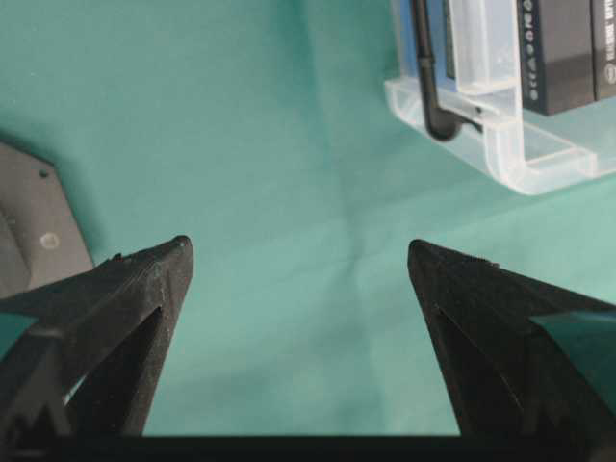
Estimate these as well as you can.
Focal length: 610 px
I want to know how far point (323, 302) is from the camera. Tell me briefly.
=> The distance from the camera to point (323, 302) is 49.4 centimetres.
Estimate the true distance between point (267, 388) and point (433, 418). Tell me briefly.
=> Straight-line distance, point (267, 388) to point (433, 418): 17.0 centimetres.
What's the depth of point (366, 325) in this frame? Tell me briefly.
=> Point (366, 325) has a depth from the camera of 51.3 centimetres.
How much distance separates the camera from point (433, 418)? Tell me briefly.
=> In this image, the depth of point (433, 418) is roughly 57.2 centimetres.
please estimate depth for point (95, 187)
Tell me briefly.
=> Point (95, 187) has a depth from the camera of 41.3 centimetres.
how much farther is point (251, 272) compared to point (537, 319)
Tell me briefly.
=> Point (251, 272) is farther from the camera than point (537, 319) by 36.7 centimetres.
